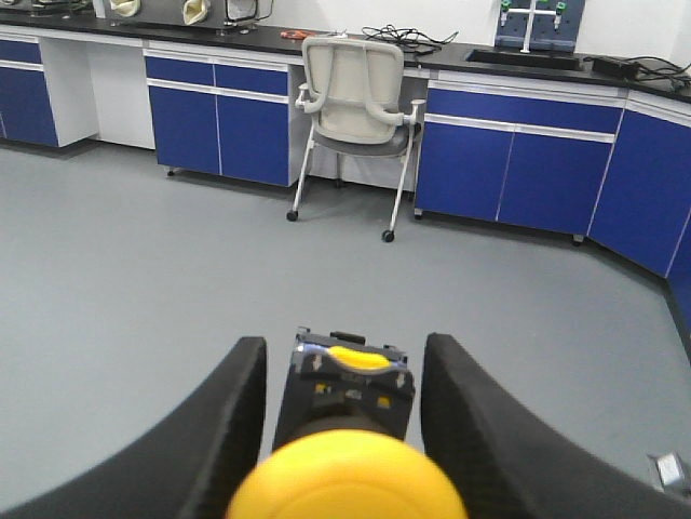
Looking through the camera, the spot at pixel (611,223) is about 90.9 inches away.
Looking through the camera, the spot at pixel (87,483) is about 2.6 inches away.
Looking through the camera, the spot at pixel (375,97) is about 87.7 inches away.
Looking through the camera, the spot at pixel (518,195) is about 96.2 inches away.
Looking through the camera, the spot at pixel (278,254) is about 89.6 inches away.
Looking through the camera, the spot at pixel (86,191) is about 109.2 inches away.
